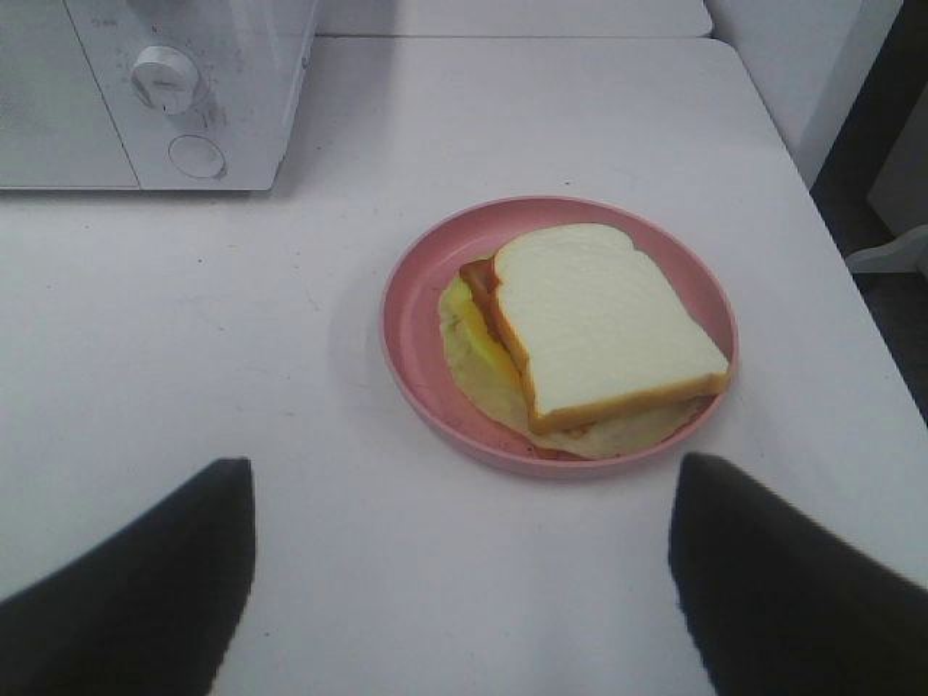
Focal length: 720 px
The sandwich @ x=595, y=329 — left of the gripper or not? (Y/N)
N
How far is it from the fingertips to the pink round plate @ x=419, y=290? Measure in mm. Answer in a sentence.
The straight-line distance between the gripper tips and the pink round plate @ x=419, y=290 is 351 millimetres.
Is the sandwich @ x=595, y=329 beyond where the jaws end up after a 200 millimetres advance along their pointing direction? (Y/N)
Y
